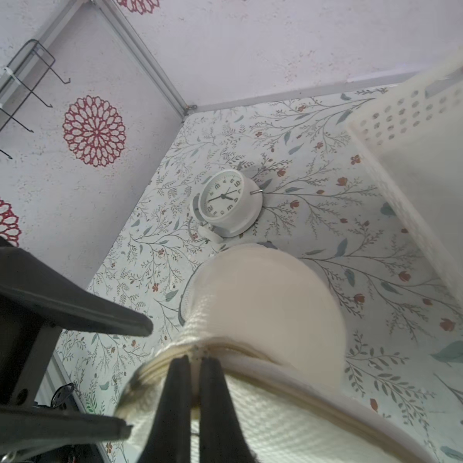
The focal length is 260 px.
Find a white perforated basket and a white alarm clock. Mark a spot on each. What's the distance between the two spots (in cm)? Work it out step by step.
White perforated basket: pixel (461, 140), depth ≈ 32.3 cm
White alarm clock: pixel (227, 206), depth ≈ 46.2 cm
Offset in the image plane ≈ 28.5 cm
Depth offset = 46.2 - 32.3 = 13.9 cm
Total distance = √(offset in the image plane² + depth offset²) = √(28.5² + 13.9²) = 31.7 cm
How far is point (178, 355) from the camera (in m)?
0.091
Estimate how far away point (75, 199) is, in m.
0.707
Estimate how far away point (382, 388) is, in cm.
26.8
